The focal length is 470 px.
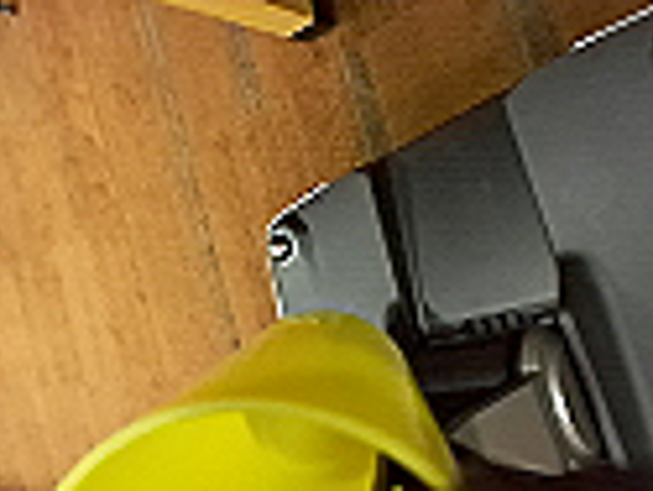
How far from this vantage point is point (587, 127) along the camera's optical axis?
42.2 centimetres

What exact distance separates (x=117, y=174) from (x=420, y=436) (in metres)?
1.662

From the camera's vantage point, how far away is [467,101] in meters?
0.768

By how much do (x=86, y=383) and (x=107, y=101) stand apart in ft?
3.799

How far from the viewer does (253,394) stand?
0.386ft

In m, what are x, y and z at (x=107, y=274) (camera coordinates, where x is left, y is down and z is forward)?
(0.785, 0.103, 1.736)

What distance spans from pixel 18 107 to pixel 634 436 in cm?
243.7

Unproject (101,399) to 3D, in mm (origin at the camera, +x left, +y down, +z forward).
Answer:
(885, 611, 1912)

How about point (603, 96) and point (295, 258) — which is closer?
point (603, 96)

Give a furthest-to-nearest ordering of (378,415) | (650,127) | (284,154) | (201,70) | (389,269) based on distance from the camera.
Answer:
(201,70) > (284,154) > (389,269) > (650,127) > (378,415)

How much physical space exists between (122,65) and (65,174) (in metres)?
0.609

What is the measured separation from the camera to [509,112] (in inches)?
18.49

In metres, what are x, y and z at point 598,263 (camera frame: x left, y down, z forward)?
(-0.245, 0.016, 0.414)

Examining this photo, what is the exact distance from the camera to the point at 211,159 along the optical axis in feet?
4.068

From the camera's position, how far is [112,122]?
1.558 meters

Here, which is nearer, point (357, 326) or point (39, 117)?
point (357, 326)

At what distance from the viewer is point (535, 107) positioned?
0.451 m

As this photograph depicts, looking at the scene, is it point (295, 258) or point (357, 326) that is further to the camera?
point (295, 258)

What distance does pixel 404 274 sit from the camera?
59.0cm

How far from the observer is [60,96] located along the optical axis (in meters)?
1.798

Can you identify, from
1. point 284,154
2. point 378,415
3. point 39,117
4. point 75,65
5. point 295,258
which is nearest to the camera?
point 378,415

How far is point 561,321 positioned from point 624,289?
0.062m

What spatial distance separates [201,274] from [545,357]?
1.097 m
